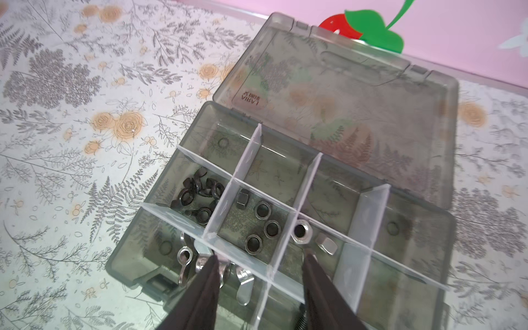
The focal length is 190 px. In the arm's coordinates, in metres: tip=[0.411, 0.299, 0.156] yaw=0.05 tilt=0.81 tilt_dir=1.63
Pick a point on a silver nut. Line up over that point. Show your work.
Silver nut: pixel (327, 244)
Where the gripper would land: (260, 246)
Gap right in the image ~ 0.072 m
Gap up in the image ~ 0.002 m
Image right, in the arm's axes = (cos(yaw), sin(yaw)) = (cos(0.05), sin(0.05)) = (0.999, 0.050)
Image up, in the arm's axes = (-sin(yaw), cos(yaw)) = (-0.050, 0.999)
Move = gap right * image right + gap up * image up = 0.072 * (0.999, 0.050) + 0.002 * (-0.050, 0.999) = (0.072, 0.006) m
New position = tip + move = (0.411, 0.299) + (0.072, 0.006) = (0.483, 0.305) m
Distance to move = sqrt(0.072**2 + 0.006**2) = 0.072 m
Lined up to begin with (within 0.02 m)? 0.072 >= 0.02, so no
